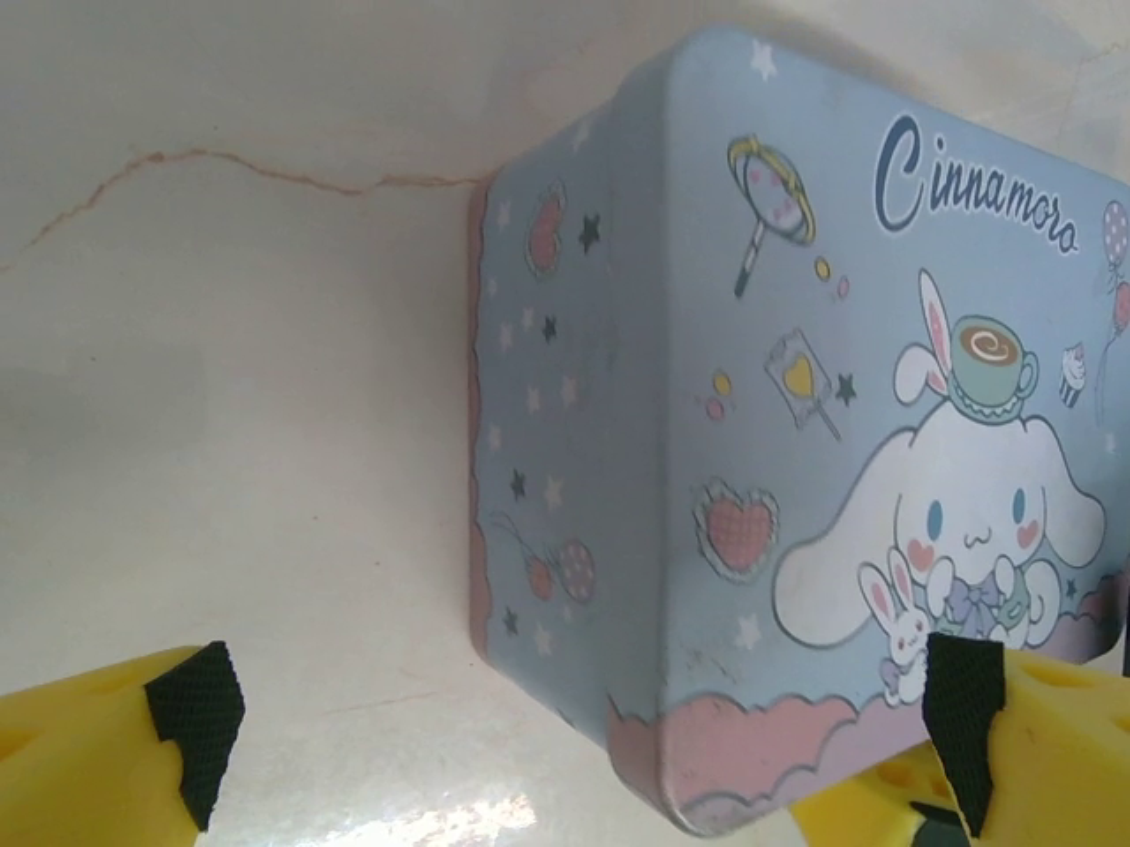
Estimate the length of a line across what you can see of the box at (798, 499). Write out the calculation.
Real span ≈ 12.5 cm
Endpoints: (798, 55), (798, 798)
Span in the image = 798 − 55 = 743 px
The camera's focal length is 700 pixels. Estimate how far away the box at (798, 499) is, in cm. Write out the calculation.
Distance = focal length × real span ÷ span in the image = 700 × 12.5 ÷ 743 = 11.8 cm
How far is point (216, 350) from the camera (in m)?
0.137
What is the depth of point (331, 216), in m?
0.149
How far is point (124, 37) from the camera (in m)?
0.128
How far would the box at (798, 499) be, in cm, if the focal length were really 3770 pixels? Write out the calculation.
Distance = focal length × real span ÷ span in the image = 3770 × 12.5 ÷ 743 = 63.4 cm
